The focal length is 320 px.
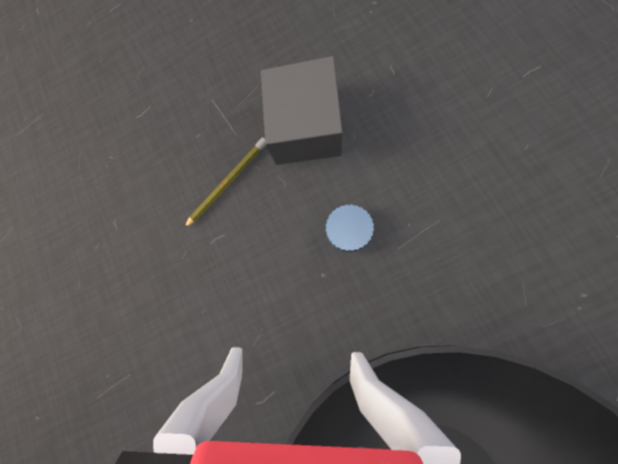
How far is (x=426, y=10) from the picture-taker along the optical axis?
0.27 metres

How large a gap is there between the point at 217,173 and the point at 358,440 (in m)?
0.22

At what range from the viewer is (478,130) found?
9.96 inches

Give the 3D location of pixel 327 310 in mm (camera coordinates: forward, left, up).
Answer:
(239, -11, -59)

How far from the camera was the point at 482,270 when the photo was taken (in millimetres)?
237

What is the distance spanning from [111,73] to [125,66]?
16 mm

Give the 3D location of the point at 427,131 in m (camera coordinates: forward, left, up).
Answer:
(0.256, -0.087, 0.076)

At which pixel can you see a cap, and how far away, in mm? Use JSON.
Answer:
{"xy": [350, 228], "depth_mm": 235}

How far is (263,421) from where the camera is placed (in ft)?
0.75

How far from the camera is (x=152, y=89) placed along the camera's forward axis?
28.3cm

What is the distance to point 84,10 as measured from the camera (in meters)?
0.31

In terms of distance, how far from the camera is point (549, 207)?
0.789 feet

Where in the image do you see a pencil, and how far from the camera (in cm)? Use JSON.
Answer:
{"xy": [227, 181], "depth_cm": 25.5}

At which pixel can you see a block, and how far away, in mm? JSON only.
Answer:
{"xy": [301, 111], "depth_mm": 223}

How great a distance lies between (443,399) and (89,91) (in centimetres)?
39.8

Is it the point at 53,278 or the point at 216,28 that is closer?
the point at 53,278

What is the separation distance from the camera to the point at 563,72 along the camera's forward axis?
10.05 inches

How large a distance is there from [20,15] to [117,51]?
0.463 feet

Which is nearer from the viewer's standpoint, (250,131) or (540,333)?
(540,333)
